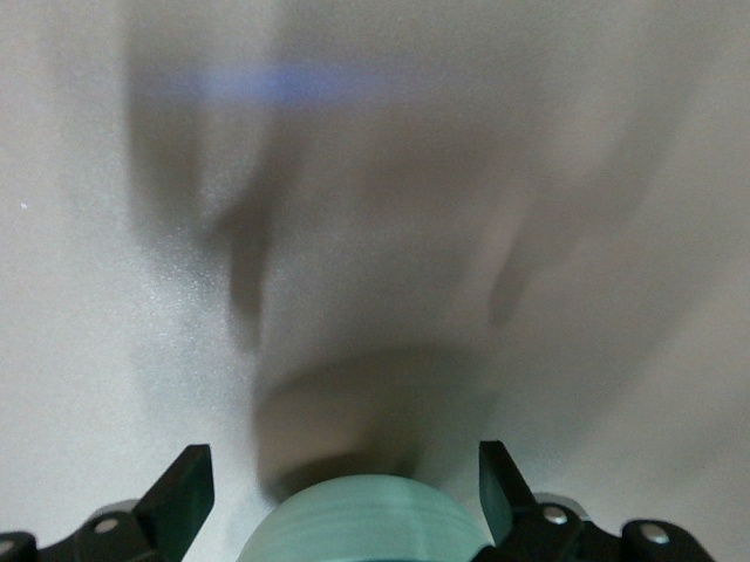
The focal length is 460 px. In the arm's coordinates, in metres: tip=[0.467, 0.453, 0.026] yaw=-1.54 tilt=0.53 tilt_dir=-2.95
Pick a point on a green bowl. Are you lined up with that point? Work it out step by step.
Green bowl: pixel (368, 518)
Where the gripper would land: (344, 391)
Gap right in the picture ≈ 0.005 m
Gap up in the picture ≈ -0.025 m
Picture right, in the arm's axes = (cos(yaw), sin(yaw)) = (cos(-1.54), sin(-1.54)) = (0.031, -1.000)
Picture up, in the arm's axes = (-sin(yaw), cos(yaw)) = (1.000, 0.031)
Move = gap right · picture right + gap up · picture up = 0.005 · (0.031, -1.000) + (-0.025) · (1.000, 0.031) = (-0.025, -0.006) m
Target = tip + move = (0.467, 0.453) + (-0.025, -0.006) = (0.442, 0.447) m
Distance to move = √((-0.025)² + (-0.006)²) = 0.026 m
Lined up (within 0.02 m)? 0.026 ≥ 0.02, so no
